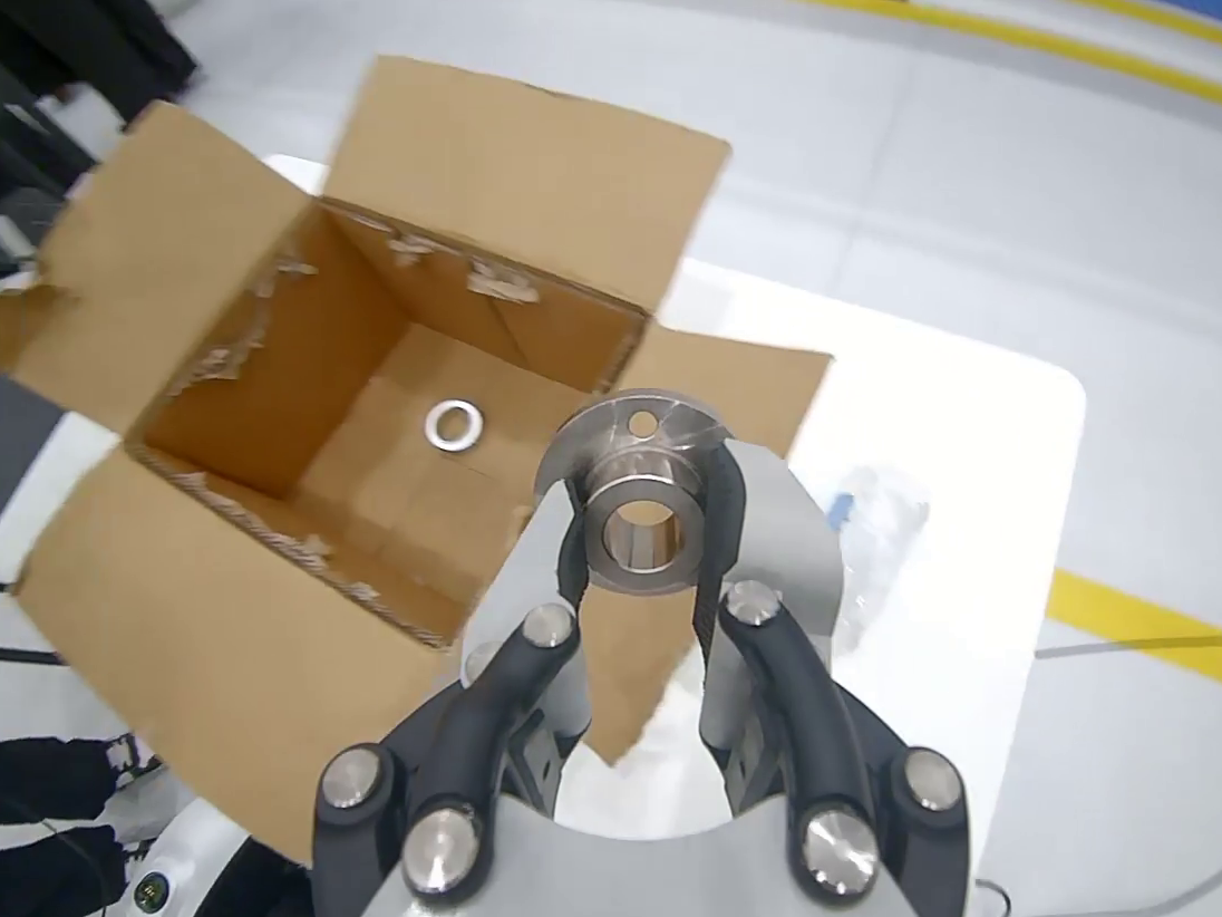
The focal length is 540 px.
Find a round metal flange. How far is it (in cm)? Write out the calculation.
Location: (633, 449)
Edges: (602, 586), (648, 390)
Apparent span = √((648 − 602)² + (586 − 390)²) = 201 px
Real span ≈ 5.0 cm
Depth = focal length × real span / apparent span = 540 × 5.0 / 201 = 13.4 cm
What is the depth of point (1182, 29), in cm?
139.8
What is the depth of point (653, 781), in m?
0.394
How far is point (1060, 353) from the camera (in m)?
1.132
